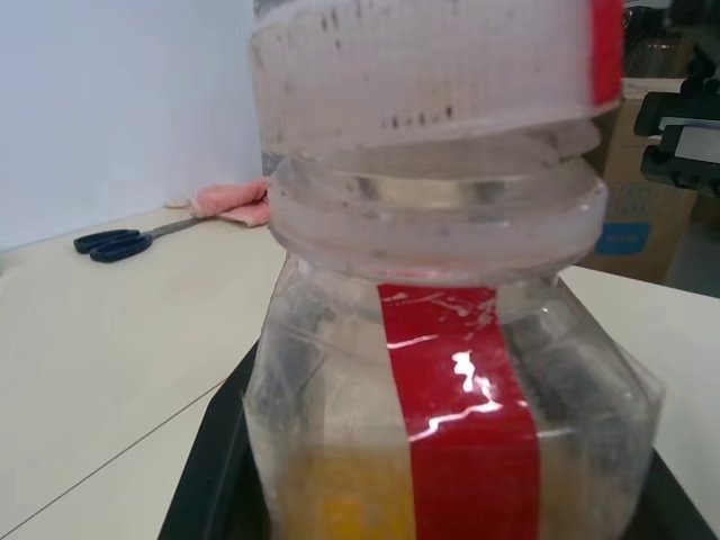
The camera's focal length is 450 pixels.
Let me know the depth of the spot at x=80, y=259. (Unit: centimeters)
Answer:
50.3cm
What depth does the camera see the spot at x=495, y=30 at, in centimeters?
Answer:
8.2cm
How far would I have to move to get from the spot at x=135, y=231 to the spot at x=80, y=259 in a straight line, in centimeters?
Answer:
7.7cm
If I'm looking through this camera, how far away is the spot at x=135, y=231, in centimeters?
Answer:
56.0cm
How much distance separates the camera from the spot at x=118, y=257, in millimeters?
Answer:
500mm
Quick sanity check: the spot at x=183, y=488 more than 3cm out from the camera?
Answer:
yes
